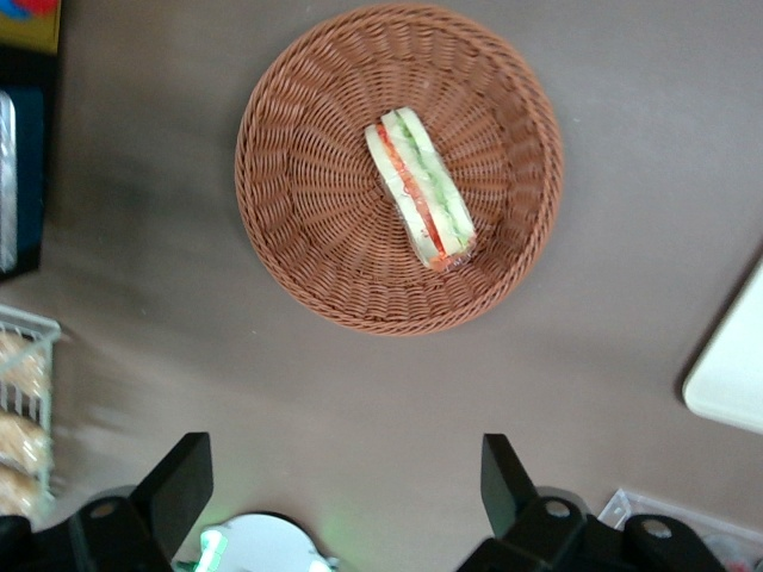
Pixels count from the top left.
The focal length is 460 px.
- State whether the sandwich appears to the left or right of the gripper in the photo.
- right
- Compared with the sandwich, which side is the round reddish-brown basket at (285, 240) on in the image, left or right?
- left
